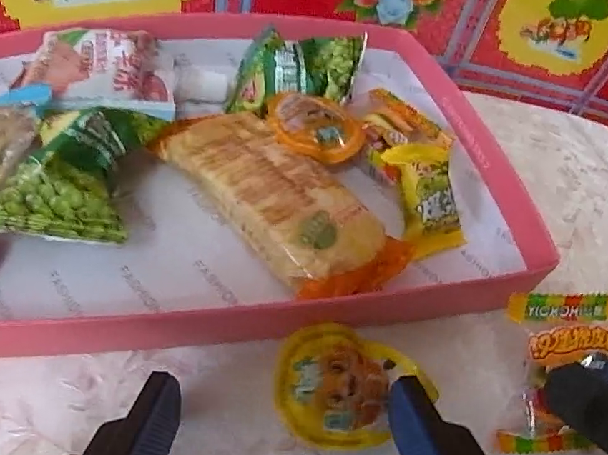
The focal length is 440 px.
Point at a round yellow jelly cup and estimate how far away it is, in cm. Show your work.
Position in the image: (336, 389)
Edges: (324, 449), (373, 340)
Apparent size = √((373 − 324)² + (449 − 340)²) = 120 px
Actual size ≈ 3.6 cm
Depth = focal length × actual size ÷ apparent size = 440 × 3.6 ÷ 120 = 13.2 cm
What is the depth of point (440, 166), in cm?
16.2
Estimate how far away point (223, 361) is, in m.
0.136
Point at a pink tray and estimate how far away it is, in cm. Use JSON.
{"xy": [172, 328], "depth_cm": 11.7}
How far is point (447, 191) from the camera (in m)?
0.163
